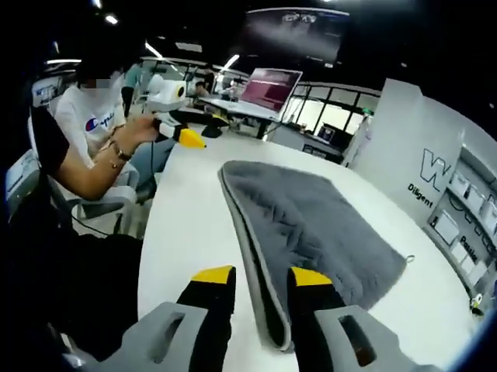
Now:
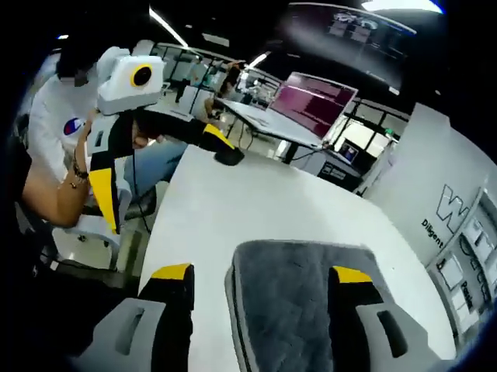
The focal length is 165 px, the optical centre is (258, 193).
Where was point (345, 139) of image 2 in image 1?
[324, 124]
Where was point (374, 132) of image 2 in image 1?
[351, 112]
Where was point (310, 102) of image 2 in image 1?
[268, 90]
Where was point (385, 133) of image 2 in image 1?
[363, 113]
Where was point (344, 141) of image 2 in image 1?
[322, 125]
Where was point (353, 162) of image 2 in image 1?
[331, 141]
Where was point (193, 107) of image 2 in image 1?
hidden
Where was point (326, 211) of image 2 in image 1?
[289, 162]
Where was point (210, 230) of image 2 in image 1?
[202, 160]
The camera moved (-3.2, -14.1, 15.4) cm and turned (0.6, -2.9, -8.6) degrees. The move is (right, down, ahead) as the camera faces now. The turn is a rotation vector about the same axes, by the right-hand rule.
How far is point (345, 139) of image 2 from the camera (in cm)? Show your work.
Same point in image 1: (324, 124)
Lens distortion: too large to triangulate
Depth by eye ≈ 372.8 cm
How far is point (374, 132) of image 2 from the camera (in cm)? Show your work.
Same point in image 1: (351, 112)
Lens distortion: too large to triangulate
Depth by eye ≈ 300.8 cm
